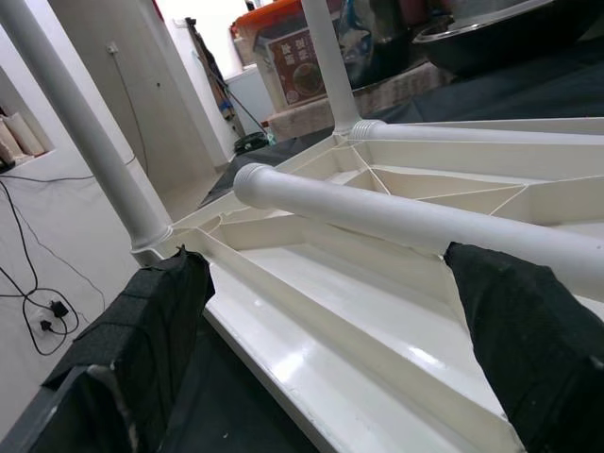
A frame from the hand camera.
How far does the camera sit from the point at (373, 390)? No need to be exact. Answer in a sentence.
The z-distance from the camera to the point at (373, 390) is 0.19m.

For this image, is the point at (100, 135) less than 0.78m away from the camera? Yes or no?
yes

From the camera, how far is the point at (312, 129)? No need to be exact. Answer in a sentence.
The camera's distance to the point at (312, 129) comes out to 1.12m.

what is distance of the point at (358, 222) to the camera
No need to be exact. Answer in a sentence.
Measured from the camera, the point at (358, 222) is 0.27m away.

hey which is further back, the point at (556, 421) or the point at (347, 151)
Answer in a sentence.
For the point at (556, 421) versus the point at (347, 151), the deeper object is the point at (347, 151).

